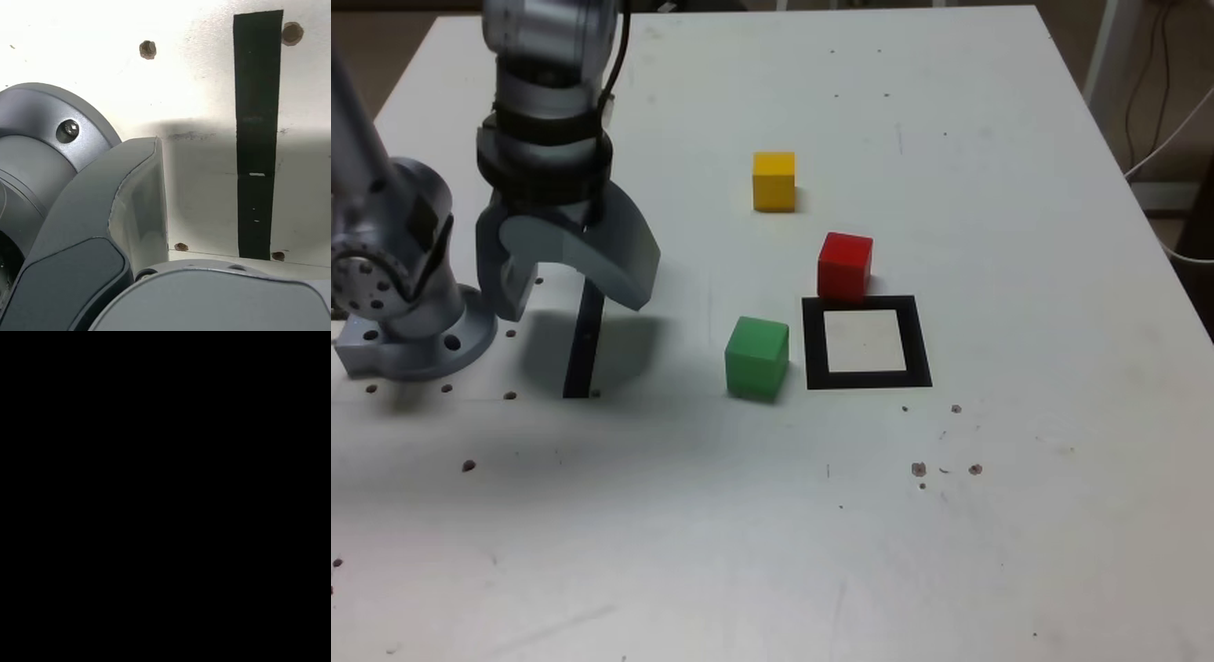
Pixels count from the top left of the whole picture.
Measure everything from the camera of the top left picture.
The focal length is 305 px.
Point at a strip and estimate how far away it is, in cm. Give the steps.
Pixel: (257, 137)
Opposite edges: (236, 133), (276, 135)
Apparent span = √((276 - 236)² + (135 - 133)²) = 40 px
Physical span ≈ 2.0 cm
Distance from the camera = focal length · physical span / apparent span = 305 · 2.0 / 40 = 15.2 cm
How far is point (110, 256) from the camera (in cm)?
7.0
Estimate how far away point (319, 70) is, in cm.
13.1
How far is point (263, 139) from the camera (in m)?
0.155
